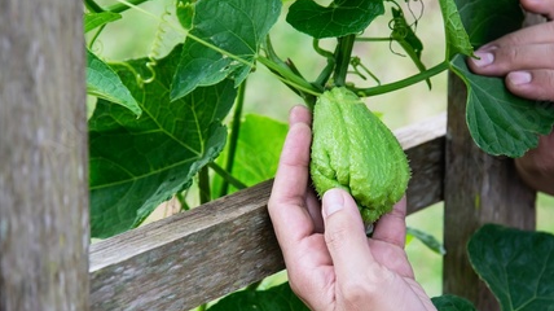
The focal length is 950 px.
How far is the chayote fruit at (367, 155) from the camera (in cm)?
86.6
